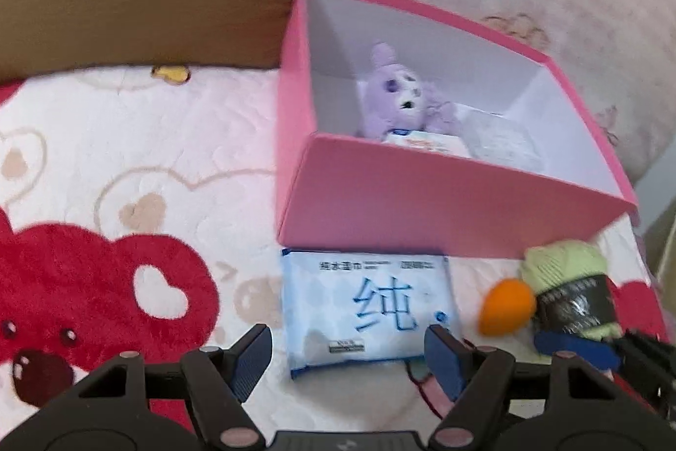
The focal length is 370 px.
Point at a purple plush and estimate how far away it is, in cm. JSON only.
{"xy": [400, 96], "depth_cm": 30.2}
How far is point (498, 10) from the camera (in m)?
0.293
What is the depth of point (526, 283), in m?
0.273
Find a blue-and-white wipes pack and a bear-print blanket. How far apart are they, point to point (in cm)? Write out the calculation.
Blue-and-white wipes pack: at (365, 307), depth ≈ 23.0 cm
Bear-print blanket: at (71, 287), depth ≈ 18.4 cm
Difference in the image plane ≈ 18.7 cm
Depth difference = 23.0 - 18.4 = 4.6 cm
Distance = √(difference in the image plane² + depth difference²) = √(18.7² + 4.6²) = 19.3 cm
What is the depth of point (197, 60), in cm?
29.0
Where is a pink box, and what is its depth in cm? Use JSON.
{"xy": [439, 208], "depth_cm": 21.3}
